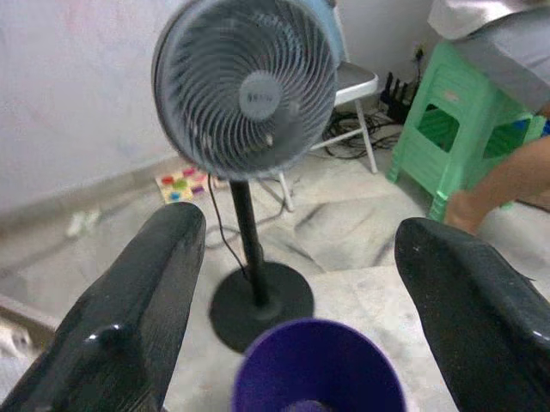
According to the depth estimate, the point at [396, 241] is 0.106m from the camera.
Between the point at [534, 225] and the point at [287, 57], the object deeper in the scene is the point at [534, 225].
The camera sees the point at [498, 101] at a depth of 0.918m.
